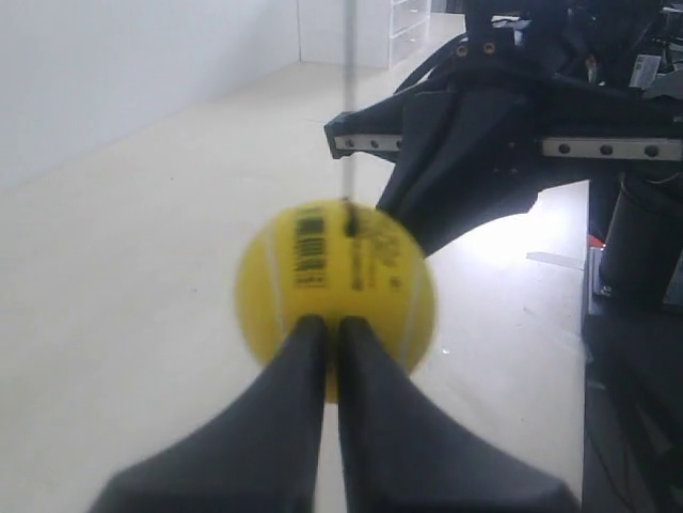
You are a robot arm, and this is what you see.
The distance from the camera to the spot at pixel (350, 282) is 129 millimeters.
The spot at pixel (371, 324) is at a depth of 127 millimeters.
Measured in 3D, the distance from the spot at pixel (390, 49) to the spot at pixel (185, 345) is 1024 millimeters.
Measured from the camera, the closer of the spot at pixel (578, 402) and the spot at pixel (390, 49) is the spot at pixel (578, 402).
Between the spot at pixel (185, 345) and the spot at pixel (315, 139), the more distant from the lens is the spot at pixel (315, 139).
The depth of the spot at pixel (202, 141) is 860 millimeters.
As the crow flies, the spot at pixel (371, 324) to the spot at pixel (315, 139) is 759 millimeters.
